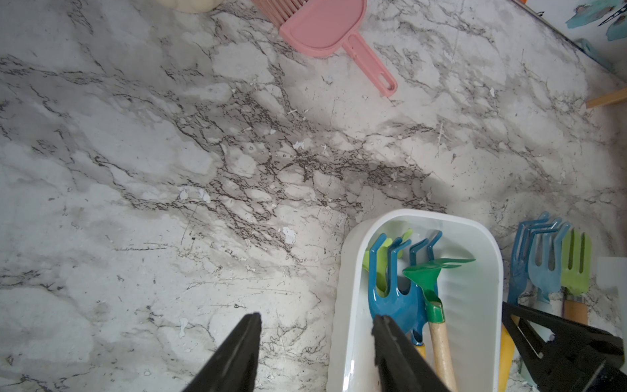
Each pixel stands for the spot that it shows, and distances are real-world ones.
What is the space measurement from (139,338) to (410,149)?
13.04 inches

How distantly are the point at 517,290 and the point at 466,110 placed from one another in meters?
0.240

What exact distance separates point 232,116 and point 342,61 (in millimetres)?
138

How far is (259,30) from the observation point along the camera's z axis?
0.770 ft

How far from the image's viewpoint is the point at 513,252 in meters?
0.311

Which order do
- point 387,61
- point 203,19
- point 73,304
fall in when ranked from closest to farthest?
point 73,304 < point 203,19 < point 387,61

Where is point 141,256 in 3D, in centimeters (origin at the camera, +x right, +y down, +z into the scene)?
(-15.1, 5.0, 19.8)

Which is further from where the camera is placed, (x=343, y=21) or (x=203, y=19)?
(x=343, y=21)

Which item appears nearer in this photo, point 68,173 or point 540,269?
point 68,173

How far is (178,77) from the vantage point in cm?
21.2

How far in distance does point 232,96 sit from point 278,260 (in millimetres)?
161

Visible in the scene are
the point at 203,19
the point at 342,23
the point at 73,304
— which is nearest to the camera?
the point at 73,304

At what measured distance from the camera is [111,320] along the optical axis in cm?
19.0

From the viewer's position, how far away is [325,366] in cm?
23.6

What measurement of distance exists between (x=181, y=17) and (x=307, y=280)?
0.889ft

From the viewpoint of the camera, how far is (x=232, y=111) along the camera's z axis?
0.734 ft

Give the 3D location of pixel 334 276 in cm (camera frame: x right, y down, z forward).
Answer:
(2.4, 8.3, 24.3)

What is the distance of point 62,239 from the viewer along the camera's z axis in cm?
18.4

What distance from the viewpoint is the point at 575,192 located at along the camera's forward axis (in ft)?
1.177

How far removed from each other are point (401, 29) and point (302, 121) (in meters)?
0.177

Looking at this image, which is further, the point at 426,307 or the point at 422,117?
the point at 422,117

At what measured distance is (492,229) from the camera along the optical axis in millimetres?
309

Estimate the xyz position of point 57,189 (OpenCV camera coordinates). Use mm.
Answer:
(-209, -5, 185)
